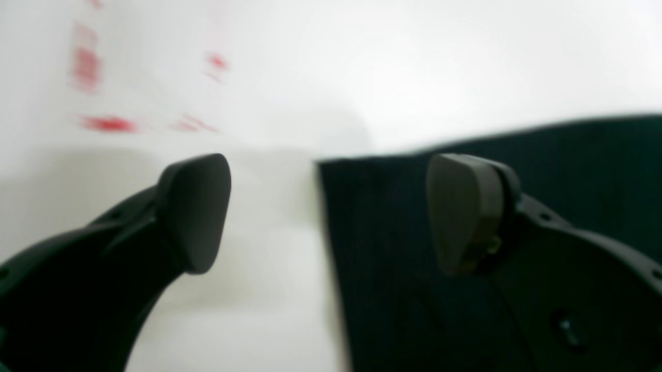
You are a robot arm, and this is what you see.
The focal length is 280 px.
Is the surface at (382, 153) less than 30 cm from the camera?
yes

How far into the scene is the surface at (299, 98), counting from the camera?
14.7 cm

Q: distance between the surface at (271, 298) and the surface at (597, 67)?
20.9 cm

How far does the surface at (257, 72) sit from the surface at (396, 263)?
12.4 cm

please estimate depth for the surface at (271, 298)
14.6 cm

